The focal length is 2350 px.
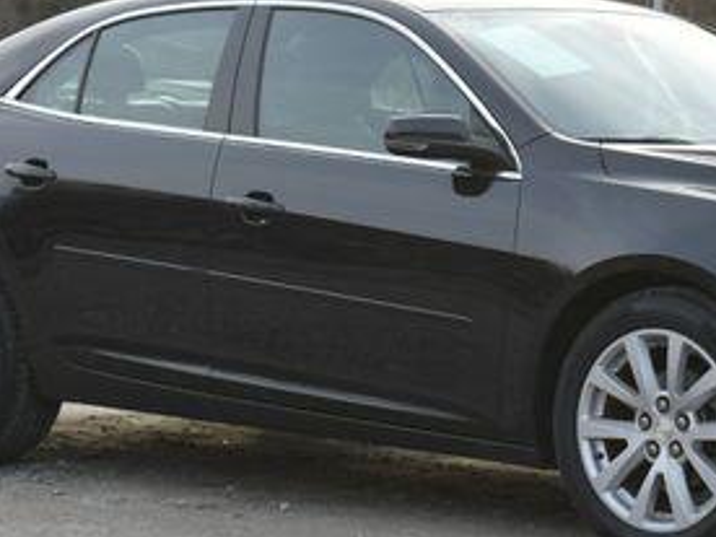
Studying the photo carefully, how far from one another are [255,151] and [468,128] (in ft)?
2.72

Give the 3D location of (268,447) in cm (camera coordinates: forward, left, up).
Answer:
(881, 33, -66)

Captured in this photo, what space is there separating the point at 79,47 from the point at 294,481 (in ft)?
5.50

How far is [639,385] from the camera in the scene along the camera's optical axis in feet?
21.3

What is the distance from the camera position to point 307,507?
24.8ft

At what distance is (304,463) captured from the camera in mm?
8452

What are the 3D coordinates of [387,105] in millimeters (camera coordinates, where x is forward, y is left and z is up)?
(7264, -92, 504)

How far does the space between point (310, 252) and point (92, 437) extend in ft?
7.04

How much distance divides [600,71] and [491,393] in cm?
116

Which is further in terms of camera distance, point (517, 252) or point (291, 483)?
point (291, 483)

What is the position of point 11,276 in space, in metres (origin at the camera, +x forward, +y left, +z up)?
(8.08, 1.17, -0.02)

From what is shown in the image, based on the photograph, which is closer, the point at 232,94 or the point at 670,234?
the point at 670,234

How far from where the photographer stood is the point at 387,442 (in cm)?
717

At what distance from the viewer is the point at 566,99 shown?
708 centimetres

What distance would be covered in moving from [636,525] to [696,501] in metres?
0.18

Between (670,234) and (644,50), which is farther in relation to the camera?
(644,50)

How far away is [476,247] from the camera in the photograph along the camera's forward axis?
268 inches

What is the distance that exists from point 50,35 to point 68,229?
830 millimetres

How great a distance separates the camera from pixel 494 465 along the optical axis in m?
8.41

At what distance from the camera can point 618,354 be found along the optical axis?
258 inches

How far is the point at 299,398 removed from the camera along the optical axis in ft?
23.9
